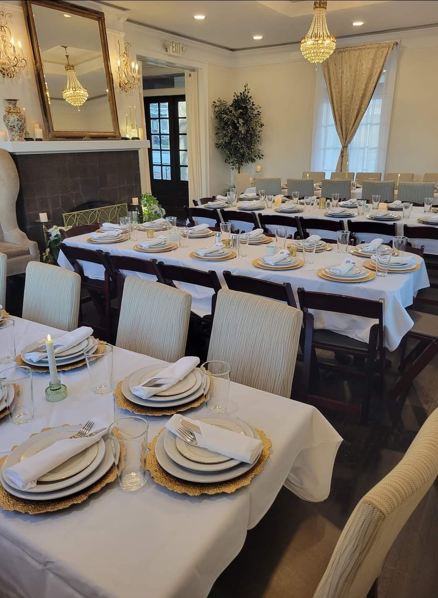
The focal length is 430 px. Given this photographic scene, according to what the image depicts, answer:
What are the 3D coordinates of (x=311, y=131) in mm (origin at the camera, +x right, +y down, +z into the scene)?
(1600, -2894, 7430)

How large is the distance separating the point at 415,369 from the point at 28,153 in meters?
4.30

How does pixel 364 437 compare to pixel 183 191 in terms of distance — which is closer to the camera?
pixel 364 437

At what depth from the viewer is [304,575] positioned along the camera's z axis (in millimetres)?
1276

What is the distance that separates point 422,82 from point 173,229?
16.8 ft

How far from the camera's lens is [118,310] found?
301cm

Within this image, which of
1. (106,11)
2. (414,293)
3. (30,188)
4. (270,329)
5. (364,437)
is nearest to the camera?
(106,11)

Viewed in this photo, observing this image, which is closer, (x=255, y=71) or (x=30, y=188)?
(x=30, y=188)

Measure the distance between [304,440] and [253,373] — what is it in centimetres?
37

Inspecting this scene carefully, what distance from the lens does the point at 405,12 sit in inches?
27.5

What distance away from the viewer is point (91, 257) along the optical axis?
2891 mm

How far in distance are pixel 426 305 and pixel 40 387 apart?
10.1ft

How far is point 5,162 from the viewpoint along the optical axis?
4297 millimetres

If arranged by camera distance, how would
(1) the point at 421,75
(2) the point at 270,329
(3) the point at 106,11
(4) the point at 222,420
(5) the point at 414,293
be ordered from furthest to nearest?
(1) the point at 421,75, (5) the point at 414,293, (2) the point at 270,329, (4) the point at 222,420, (3) the point at 106,11

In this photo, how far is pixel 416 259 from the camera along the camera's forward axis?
2.63 meters

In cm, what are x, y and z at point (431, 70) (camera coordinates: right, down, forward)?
(308, -331, 621)

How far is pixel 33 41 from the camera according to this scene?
437cm

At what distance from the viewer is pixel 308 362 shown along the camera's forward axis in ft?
7.02

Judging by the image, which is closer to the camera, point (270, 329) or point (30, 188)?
point (270, 329)

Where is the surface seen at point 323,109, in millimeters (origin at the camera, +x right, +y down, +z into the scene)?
(1745, -3154, 7168)

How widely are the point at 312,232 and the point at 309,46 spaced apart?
6.51 ft

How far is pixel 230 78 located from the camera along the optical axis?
778 cm

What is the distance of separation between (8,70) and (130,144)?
1.65 metres
